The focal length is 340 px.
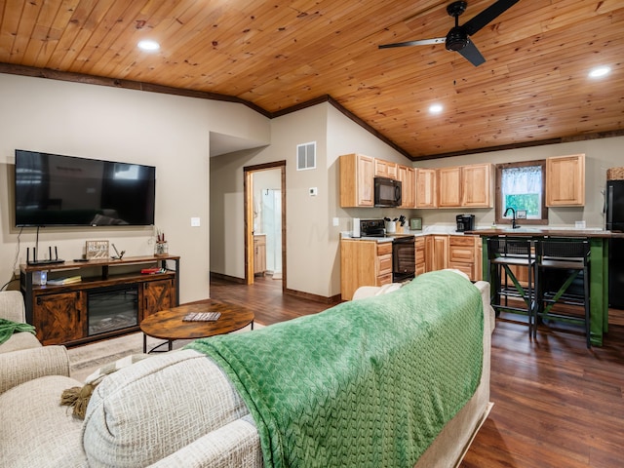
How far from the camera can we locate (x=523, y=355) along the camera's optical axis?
3018 mm

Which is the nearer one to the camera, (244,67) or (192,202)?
(244,67)

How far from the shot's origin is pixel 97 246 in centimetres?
379

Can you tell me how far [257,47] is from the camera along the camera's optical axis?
348 cm

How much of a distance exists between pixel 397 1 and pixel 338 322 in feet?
9.80

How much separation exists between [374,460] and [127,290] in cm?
345

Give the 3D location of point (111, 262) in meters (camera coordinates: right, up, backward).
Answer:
(-2.08, -0.30, -3.54)

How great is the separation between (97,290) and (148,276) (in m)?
0.51

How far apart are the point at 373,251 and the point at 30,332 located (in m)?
3.68

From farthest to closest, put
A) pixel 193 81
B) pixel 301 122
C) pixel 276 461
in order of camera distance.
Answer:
pixel 301 122 → pixel 193 81 → pixel 276 461

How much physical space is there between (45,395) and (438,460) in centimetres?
157

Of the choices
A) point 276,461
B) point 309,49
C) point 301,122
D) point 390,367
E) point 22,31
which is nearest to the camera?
point 276,461

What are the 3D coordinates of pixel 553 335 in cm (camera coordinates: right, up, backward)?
(245, -104, -346)

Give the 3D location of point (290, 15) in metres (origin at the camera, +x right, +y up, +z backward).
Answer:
(-0.19, 1.91, -2.97)

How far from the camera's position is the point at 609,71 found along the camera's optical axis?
382 cm

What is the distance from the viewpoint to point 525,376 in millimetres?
2631

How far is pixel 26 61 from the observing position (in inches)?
129

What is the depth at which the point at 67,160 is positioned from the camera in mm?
3514

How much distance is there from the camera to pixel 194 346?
0.81m

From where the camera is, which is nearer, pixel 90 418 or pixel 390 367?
pixel 90 418

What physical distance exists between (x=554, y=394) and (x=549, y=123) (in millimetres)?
4318

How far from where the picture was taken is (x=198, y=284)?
15.6 feet
